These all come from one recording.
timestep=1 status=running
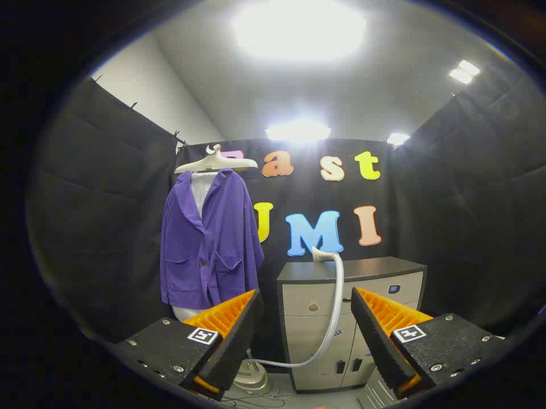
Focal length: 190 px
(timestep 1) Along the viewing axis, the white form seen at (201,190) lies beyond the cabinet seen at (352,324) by 22 cm.
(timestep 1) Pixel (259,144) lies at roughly 139 cm from the camera.
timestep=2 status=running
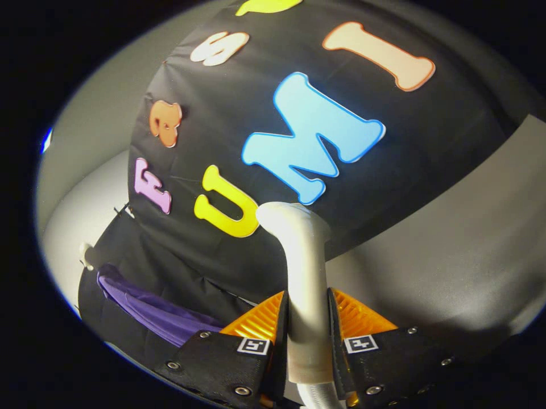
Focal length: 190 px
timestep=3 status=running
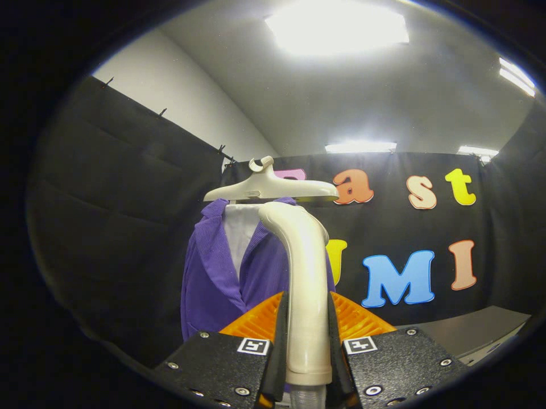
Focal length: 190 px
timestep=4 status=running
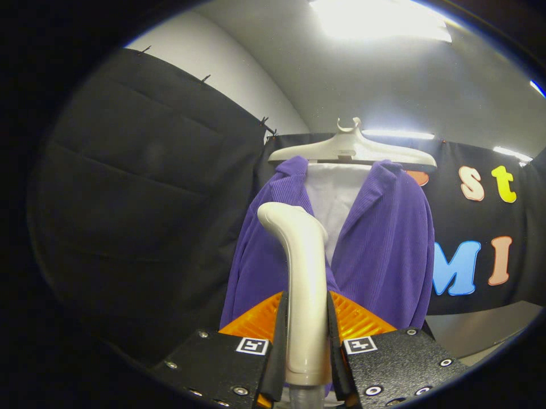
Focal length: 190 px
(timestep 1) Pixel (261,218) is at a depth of 119 cm.
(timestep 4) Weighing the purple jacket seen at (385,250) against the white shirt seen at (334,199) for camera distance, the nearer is the purple jacket.
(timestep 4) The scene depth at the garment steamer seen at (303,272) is 12 cm.
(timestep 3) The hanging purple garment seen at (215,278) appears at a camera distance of 33 cm.
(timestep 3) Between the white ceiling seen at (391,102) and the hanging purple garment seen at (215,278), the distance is 252 cm.
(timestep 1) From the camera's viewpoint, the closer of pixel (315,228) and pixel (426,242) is pixel (426,242).
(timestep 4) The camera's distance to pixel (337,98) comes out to 200 cm.
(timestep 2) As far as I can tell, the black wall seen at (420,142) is 32 cm from the camera.
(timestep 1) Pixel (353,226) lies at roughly 108 cm from the camera.
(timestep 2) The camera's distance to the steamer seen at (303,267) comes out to 13 cm.
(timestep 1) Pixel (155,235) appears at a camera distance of 107 cm.
